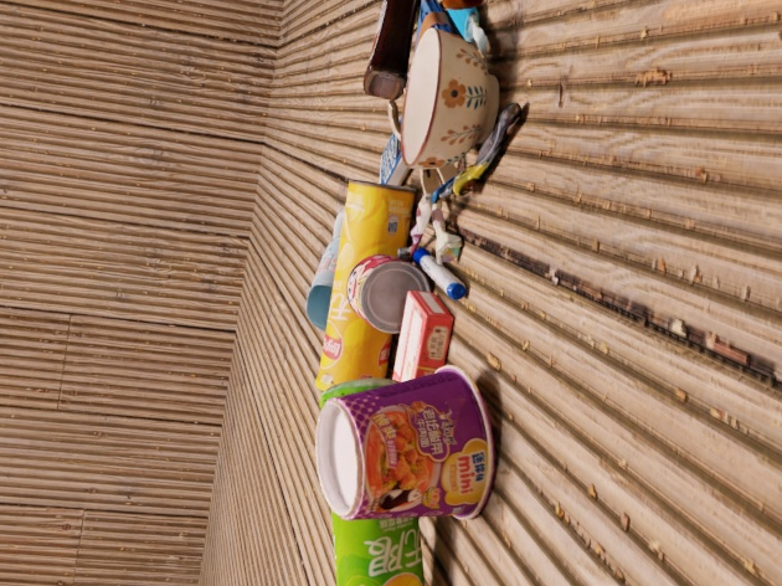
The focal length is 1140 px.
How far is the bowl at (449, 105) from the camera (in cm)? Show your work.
Edge pixels: (438, 26), (423, 167)
True size across the line of sight ≈ 11.5 cm
Size in pixels = √((438 − 423)² + (167 − 26)²) = 142 px
Depth = focal length × true size / size in pixels = 1140 × 11.5 / 142 = 92.3 cm
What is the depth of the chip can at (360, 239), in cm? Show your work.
Edge pixels: (383, 185), (351, 380)
True size across the line of sight ≈ 19.9 cm
Size in pixels = √((383 − 351)² + (380 − 185)²) = 198 px
Depth = focal length × true size / size in pixels = 1140 × 19.9 / 198 = 114.6 cm
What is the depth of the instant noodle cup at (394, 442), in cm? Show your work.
Edge pixels: (316, 444), (494, 444)
True size across the line of sight ≈ 12.7 cm
Size in pixels = 494 − 316 = 178 px
Depth = focal length × true size / size in pixels = 1140 × 12.7 / 178 = 81.3 cm
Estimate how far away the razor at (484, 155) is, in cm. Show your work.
Edge pixels: (523, 104), (439, 202)
True size across the line of sight ≈ 10.0 cm
Size in pixels = √((523 − 439)² + (202 − 104)²) = 129 px
Depth = focal length × true size / size in pixels = 1140 × 10.0 / 129 = 88.4 cm
